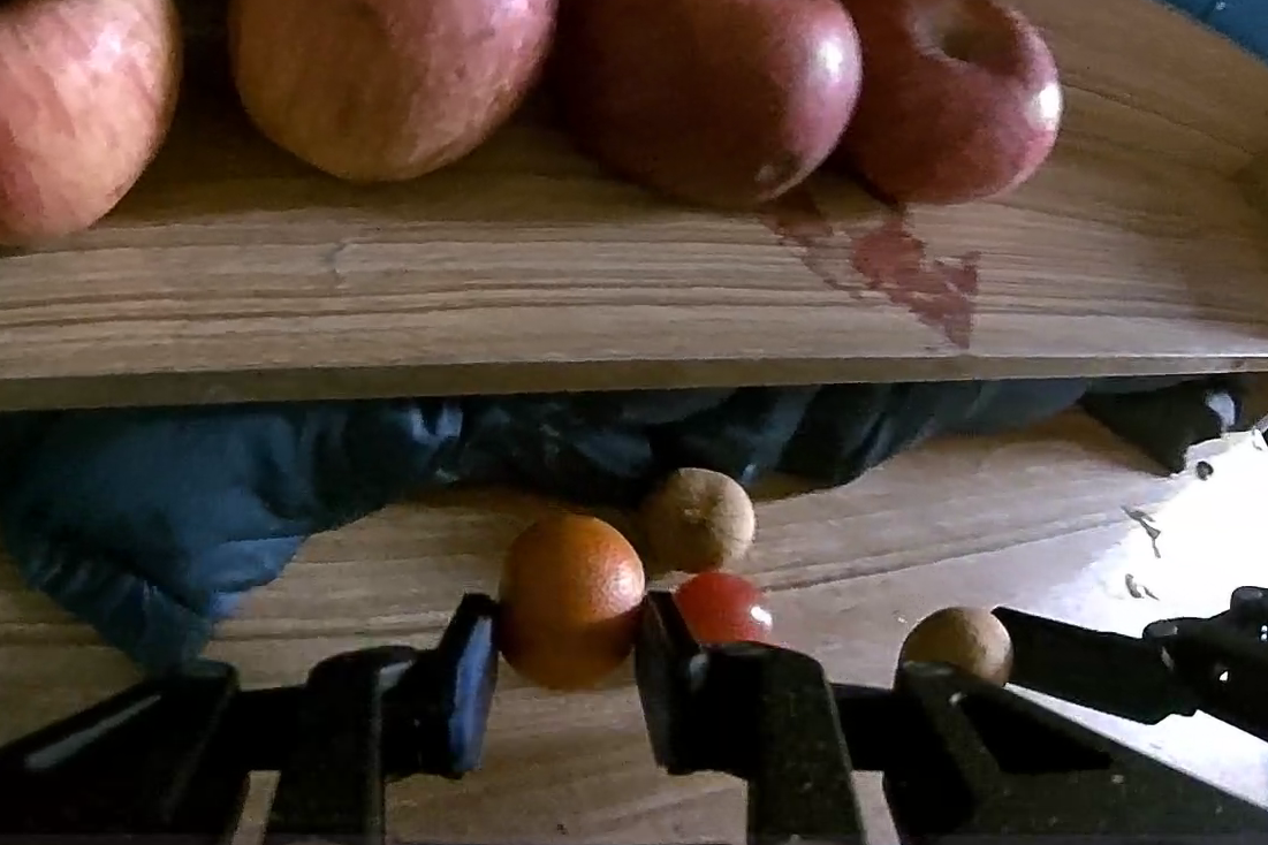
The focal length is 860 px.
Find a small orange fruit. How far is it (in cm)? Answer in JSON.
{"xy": [572, 584], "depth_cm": 14.1}
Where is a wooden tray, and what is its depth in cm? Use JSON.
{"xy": [1200, 225], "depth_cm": 27.7}
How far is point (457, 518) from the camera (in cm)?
21.2
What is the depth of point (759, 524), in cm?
23.4
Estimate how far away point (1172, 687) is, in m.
0.144
